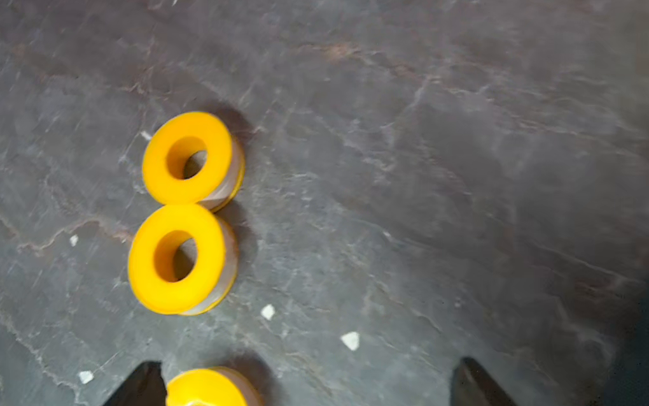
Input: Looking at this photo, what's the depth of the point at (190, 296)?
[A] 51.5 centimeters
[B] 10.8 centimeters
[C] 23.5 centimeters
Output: C
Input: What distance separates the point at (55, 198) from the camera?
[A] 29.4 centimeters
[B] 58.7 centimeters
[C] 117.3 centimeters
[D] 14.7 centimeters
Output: A
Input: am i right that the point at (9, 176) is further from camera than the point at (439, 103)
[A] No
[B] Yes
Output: B
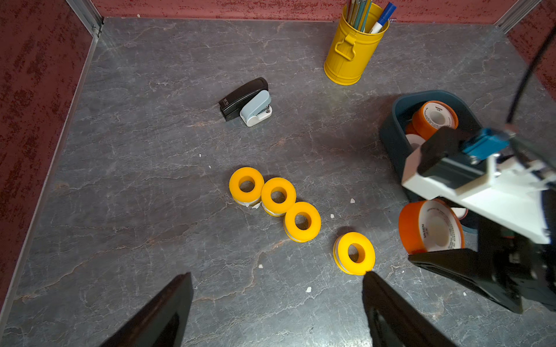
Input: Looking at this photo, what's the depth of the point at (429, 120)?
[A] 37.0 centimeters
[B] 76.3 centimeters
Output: A
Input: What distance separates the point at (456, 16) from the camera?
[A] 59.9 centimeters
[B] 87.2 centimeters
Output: A
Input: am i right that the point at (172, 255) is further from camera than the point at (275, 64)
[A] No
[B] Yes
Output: A
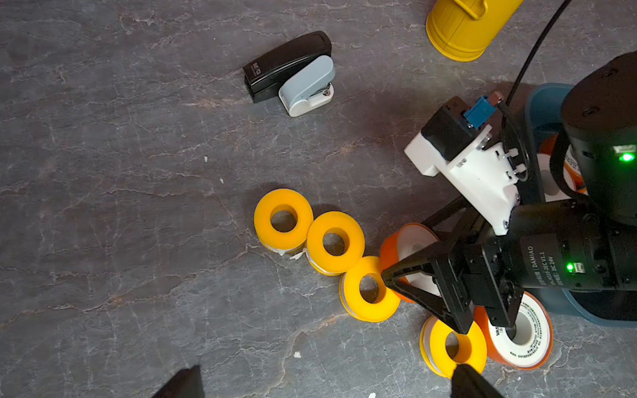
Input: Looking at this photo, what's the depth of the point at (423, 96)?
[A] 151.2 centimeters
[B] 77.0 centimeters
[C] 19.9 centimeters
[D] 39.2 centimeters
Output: D
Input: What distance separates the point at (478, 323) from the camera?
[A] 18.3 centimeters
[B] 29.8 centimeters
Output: B
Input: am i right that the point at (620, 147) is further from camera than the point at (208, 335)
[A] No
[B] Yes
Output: A
